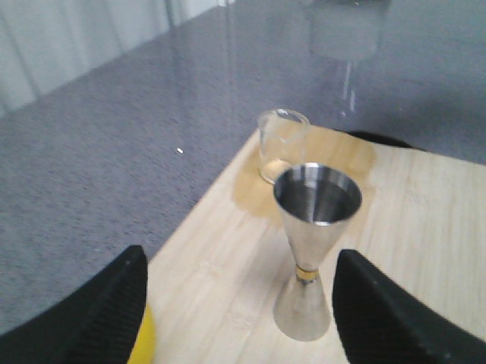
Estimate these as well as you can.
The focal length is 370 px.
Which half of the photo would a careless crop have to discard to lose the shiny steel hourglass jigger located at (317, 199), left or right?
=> Right
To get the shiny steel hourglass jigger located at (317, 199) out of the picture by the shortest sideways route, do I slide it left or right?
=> Right
